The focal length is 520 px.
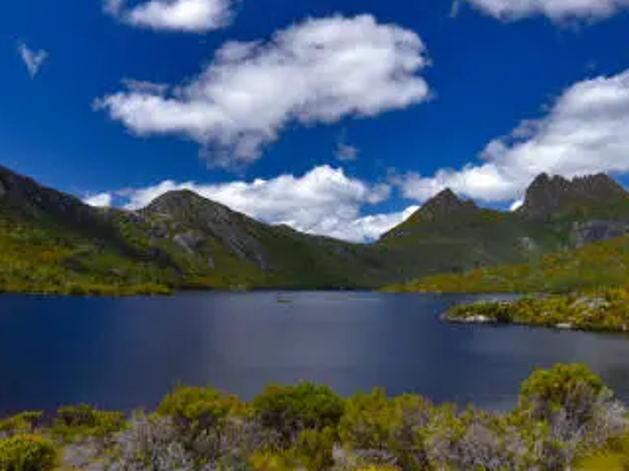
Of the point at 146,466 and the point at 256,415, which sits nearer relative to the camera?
the point at 146,466

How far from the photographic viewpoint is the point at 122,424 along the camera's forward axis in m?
35.1

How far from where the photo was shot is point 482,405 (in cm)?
4983

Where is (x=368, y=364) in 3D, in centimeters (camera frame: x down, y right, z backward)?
(1774, 819, -7420)

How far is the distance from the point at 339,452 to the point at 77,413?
2879 cm

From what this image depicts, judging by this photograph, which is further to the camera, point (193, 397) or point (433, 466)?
point (193, 397)

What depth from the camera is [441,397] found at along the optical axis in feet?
176

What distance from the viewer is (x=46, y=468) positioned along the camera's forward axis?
623 inches

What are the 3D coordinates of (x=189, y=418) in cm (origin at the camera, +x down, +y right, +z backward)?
(665, -434, -2061)

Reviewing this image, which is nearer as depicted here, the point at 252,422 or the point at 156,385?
the point at 252,422

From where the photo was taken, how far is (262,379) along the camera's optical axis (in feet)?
207

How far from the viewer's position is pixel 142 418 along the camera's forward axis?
66.4 feet

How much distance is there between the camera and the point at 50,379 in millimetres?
60508

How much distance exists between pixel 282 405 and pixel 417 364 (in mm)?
56237

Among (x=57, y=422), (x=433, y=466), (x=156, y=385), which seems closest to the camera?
(x=433, y=466)

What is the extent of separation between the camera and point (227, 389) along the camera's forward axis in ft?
186

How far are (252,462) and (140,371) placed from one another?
5158 centimetres

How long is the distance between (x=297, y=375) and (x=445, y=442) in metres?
51.0

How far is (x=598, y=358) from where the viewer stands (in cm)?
7645

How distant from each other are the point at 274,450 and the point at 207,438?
2.48 meters

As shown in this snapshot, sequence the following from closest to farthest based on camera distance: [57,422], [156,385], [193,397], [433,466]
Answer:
[433,466]
[193,397]
[57,422]
[156,385]

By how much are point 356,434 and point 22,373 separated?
55.1 metres

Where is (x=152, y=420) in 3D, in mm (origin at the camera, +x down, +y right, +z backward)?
(6632, -5634, -20535)
